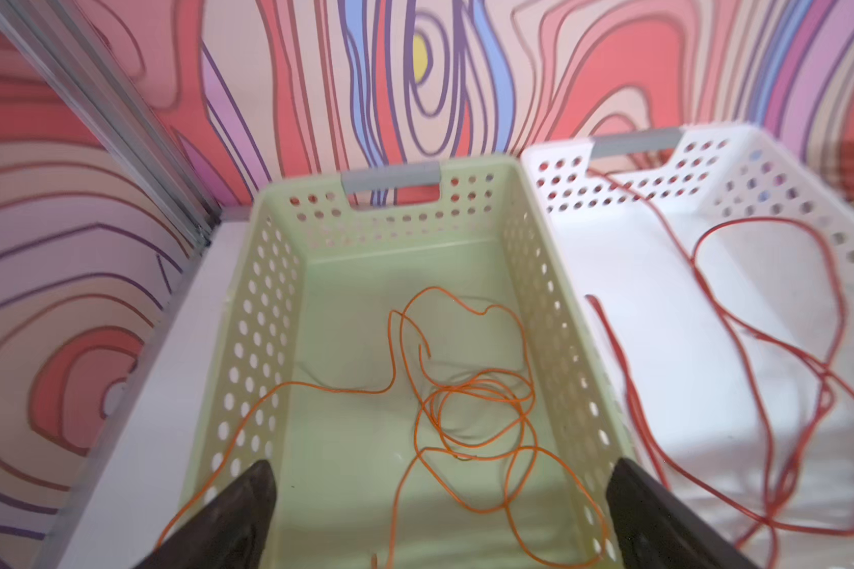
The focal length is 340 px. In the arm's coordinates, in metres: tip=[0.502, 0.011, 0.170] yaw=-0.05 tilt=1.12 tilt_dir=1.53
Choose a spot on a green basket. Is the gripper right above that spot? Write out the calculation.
Green basket: at (334, 263)
Where the gripper would land: (442, 529)
Gap right in the picture ≈ -0.102 m
Gap up in the picture ≈ 0.200 m
Picture right, in the arm's axes = (cos(yaw), sin(yaw)) = (cos(-0.05), sin(-0.05)) = (0.999, -0.050)
Picture up, in the arm's axes = (-sin(yaw), cos(yaw)) = (0.050, 0.999)
Move = gap right × picture right + gap up × picture up = -0.102 × (0.999, -0.050) + 0.200 × (0.050, 0.999) = (-0.092, 0.205) m
Goal = tip + move = (0.502, 0.011) + (-0.092, 0.205) = (0.410, 0.216) m
Distance to move = √((-0.092)² + 0.205²) = 0.225 m
Lined up (within 0.02 m)? 0.225 ≥ 0.02, so no
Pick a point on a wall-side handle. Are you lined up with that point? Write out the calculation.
Wall-side handle: at (423, 173)
Where the gripper would land: (442, 529)
Gap right in the picture ≈ -0.013 m
Gap up in the picture ≈ 0.219 m
Picture right, in the arm's axes = (cos(yaw), sin(yaw)) = (cos(-0.05), sin(-0.05)) = (0.999, -0.050)
Picture up, in the arm's axes = (-sin(yaw), cos(yaw)) = (0.050, 0.999)
Move = gap right × picture right + gap up × picture up = -0.013 × (0.999, -0.050) + 0.219 × (0.050, 0.999) = (-0.002, 0.219) m
Goal = tip + move = (0.502, 0.011) + (-0.002, 0.219) = (0.500, 0.230) m
Distance to move = √((-0.002)² + 0.219²) = 0.219 m
Lined up (within 0.02 m)? 0.219 ≥ 0.02, so no
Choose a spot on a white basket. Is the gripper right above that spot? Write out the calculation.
White basket: at (728, 175)
Where the gripper would land: (442, 529)
Gap right in the picture ≈ 0.266 m
Gap up in the picture ≈ 0.248 m
Picture right, in the arm's axes = (cos(yaw), sin(yaw)) = (cos(-0.05), sin(-0.05)) = (0.999, -0.050)
Picture up, in the arm's axes = (-sin(yaw), cos(yaw)) = (0.050, 0.999)
Move = gap right × picture right + gap up × picture up = 0.266 × (0.999, -0.050) + 0.248 × (0.050, 0.999) = (0.278, 0.234) m
Goal = tip + move = (0.502, 0.011) + (0.278, 0.234) = (0.780, 0.245) m
Distance to move = √(0.278² + 0.234²) = 0.363 m
Lined up (within 0.02 m)? 0.363 ≥ 0.02, so no
